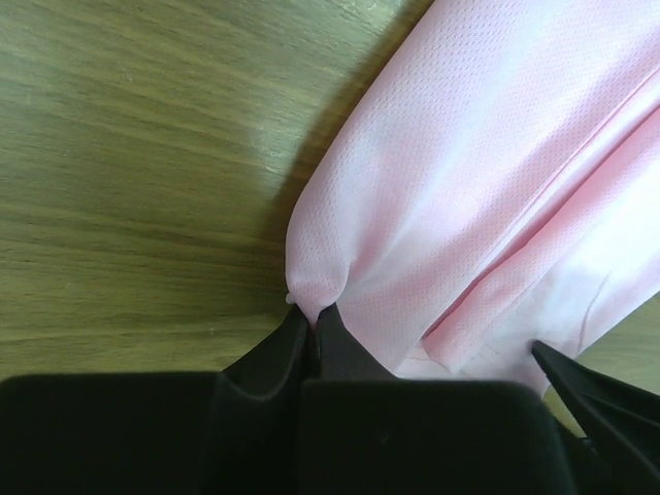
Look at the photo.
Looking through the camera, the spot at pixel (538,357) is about 221 mm away.
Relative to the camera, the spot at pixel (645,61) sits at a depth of 136 mm.
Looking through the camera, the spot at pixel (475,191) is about 145 mm away.
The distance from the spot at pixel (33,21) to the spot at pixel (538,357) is 246 mm.
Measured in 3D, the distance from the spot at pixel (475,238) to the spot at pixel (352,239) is 53 mm.
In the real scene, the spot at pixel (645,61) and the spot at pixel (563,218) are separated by 59 mm, point to point.
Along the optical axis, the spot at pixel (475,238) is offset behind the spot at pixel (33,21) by 76 mm.
